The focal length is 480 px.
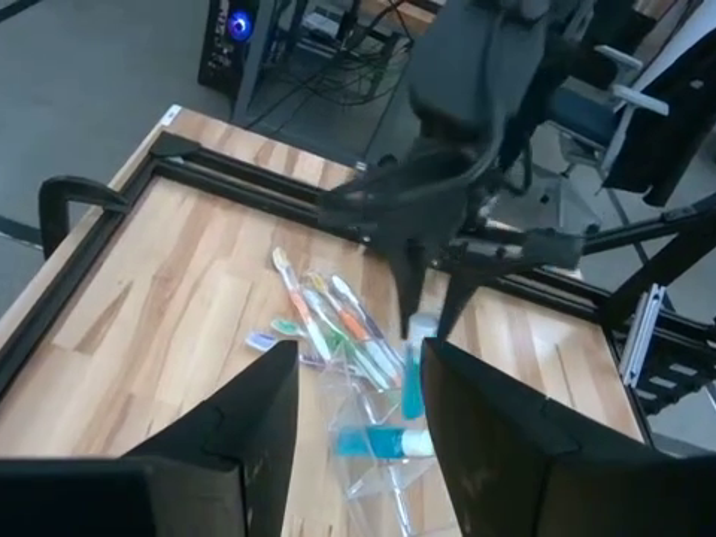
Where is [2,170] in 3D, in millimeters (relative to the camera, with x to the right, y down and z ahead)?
(-1249, -344, 1595)

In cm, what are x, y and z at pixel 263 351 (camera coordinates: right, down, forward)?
(-10.4, 9.1, 52.2)

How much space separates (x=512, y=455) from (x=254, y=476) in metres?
0.035

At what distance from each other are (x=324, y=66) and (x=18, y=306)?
98.99 inches

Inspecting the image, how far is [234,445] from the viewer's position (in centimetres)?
5.9

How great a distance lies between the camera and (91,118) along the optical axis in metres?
1.942

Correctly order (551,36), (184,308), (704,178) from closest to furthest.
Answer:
(551,36) → (184,308) → (704,178)

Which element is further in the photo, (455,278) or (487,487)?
(455,278)

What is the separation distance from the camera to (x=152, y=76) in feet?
7.539

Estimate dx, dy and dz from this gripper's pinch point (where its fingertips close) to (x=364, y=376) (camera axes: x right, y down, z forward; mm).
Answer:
(5, 102, 437)

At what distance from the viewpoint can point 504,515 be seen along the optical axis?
7.1 cm

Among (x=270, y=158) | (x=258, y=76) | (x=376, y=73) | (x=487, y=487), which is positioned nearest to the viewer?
(x=487, y=487)

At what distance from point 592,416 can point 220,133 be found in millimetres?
681

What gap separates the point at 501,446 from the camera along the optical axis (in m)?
0.071

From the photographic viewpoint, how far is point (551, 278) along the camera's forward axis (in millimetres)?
801

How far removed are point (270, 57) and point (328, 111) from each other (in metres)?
0.393

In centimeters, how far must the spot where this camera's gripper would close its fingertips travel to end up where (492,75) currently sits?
19.0

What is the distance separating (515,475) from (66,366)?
0.474m

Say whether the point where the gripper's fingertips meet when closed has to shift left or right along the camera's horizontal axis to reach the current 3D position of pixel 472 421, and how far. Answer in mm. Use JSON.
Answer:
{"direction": "right", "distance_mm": 17}

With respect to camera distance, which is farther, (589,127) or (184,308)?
(589,127)

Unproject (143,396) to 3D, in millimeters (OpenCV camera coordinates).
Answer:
(-203, 121, 441)

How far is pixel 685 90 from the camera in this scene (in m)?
2.151

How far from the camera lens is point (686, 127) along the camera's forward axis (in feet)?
7.090

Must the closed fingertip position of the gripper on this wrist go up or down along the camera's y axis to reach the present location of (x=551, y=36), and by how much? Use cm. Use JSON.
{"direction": "up", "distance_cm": 15.7}

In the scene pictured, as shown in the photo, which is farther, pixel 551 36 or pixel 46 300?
pixel 46 300

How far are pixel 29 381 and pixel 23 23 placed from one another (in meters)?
2.595

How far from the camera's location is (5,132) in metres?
1.720
